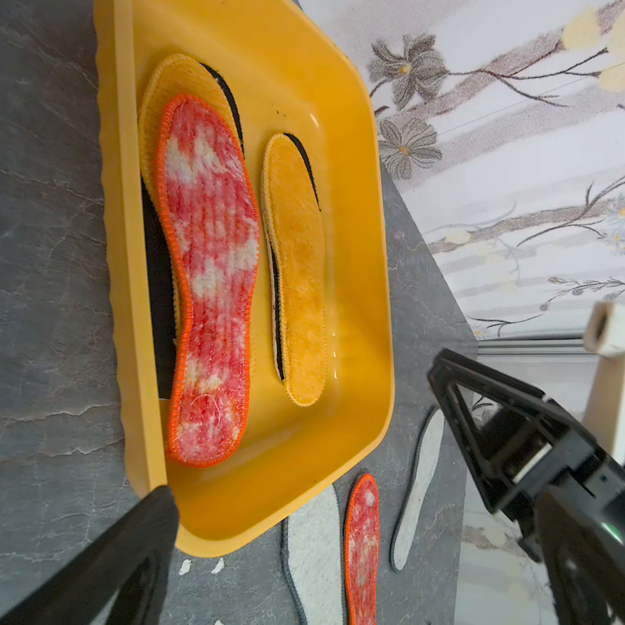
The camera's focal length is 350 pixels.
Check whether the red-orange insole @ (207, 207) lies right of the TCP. no
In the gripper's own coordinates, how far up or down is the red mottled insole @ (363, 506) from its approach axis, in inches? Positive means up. -11.9
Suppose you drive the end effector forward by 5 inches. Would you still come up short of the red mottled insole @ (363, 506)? yes
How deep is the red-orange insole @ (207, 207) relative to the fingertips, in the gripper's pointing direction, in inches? 7.1
